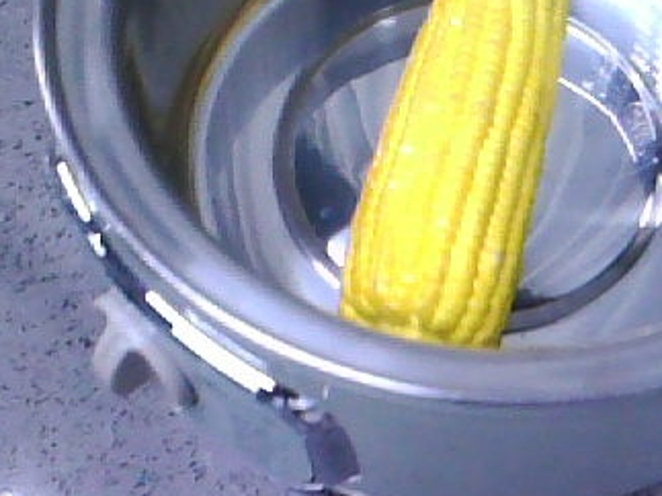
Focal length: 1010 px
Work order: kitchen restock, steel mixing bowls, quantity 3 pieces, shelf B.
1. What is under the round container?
A speckled grey surface.
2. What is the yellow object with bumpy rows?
It is an ear of corn.
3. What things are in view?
An ear of corn and a shiny, round metal container on a speckled grey surface.
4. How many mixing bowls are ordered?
3 pieces
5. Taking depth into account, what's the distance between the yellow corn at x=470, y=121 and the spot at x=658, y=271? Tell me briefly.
About 0.082 meters apart.
